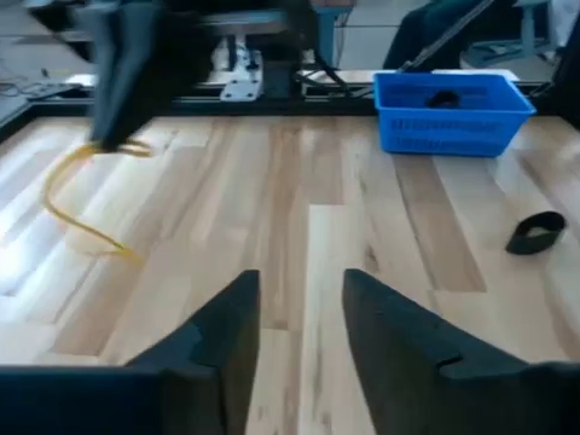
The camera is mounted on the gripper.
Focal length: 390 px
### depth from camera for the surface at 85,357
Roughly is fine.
Approximately 25 cm.

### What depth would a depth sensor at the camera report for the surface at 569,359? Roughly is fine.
That's 24 cm.

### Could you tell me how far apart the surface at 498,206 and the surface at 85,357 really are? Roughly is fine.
Close to 36 cm.

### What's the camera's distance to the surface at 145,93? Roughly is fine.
21 cm or so.

